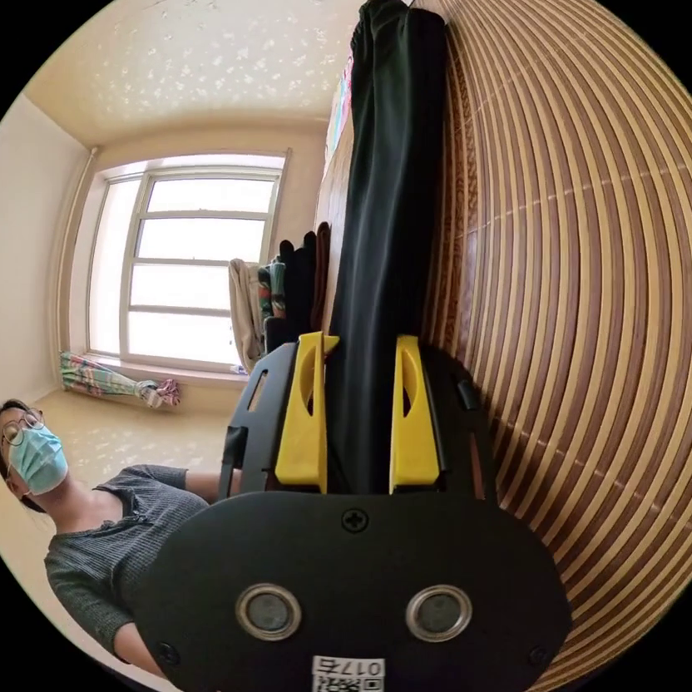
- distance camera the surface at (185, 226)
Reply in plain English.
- The surface at (185, 226) has a depth from the camera of 1.63 metres.
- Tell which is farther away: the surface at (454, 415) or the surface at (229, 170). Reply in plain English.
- Seen from the camera, of the surface at (454, 415) and the surface at (229, 170) the further one is the surface at (229, 170).
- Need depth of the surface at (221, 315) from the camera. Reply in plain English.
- The surface at (221, 315) is at a depth of 1.76 metres.
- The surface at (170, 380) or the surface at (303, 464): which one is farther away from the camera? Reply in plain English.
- Looking at the surface at (170, 380) and the surface at (303, 464), the one further back is the surface at (170, 380).
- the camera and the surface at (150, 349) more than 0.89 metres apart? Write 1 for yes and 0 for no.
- 1
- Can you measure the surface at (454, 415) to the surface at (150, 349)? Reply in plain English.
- The surface at (454, 415) and the surface at (150, 349) sit about 2.47 metres from each other.
